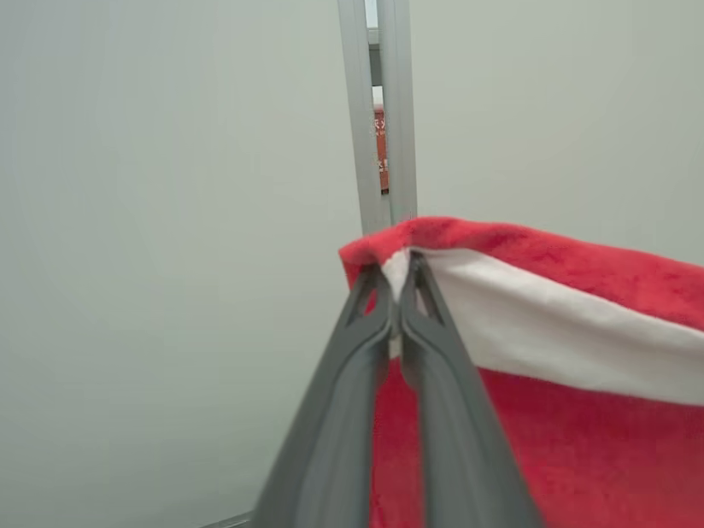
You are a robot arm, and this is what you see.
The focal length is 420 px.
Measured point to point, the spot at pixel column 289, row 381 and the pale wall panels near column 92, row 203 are 13.4 inches apart.
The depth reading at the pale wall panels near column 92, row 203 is 18.6 inches.
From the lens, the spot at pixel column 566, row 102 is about 21.3 inches away.
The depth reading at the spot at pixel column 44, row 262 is 19.1 inches.
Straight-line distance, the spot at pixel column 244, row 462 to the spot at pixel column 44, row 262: 15.4 inches.
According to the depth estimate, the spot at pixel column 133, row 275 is 20.2 inches from the camera.
